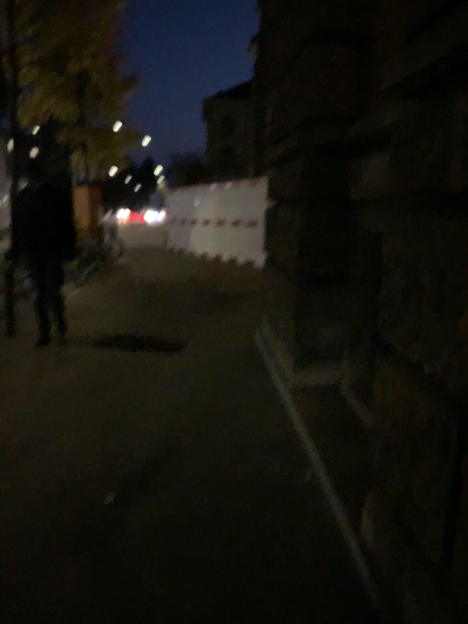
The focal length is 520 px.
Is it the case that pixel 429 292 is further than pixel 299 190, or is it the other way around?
pixel 299 190

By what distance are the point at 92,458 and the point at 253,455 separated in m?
0.89

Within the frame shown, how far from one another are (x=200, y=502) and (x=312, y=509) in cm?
52

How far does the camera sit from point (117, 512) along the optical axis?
2.37 meters

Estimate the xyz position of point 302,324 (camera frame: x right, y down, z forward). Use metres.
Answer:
(0.49, 0.14, 3.71)

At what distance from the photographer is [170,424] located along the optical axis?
3.36m

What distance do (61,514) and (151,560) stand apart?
563 millimetres

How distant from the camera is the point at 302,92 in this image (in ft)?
11.3

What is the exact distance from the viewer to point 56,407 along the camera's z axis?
3.68 meters

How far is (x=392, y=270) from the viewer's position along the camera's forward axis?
1.79m

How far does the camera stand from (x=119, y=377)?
430cm

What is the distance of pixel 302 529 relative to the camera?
2.23m

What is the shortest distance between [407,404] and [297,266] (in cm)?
209

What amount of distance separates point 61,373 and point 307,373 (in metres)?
2.11

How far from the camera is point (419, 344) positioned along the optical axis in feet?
4.99

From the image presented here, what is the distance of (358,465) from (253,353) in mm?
2345

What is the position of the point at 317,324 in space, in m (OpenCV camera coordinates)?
(0.59, 0.13, 3.69)

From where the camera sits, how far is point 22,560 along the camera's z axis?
6.75 feet

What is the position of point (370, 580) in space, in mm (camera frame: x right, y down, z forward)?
(493, 987, 1876)
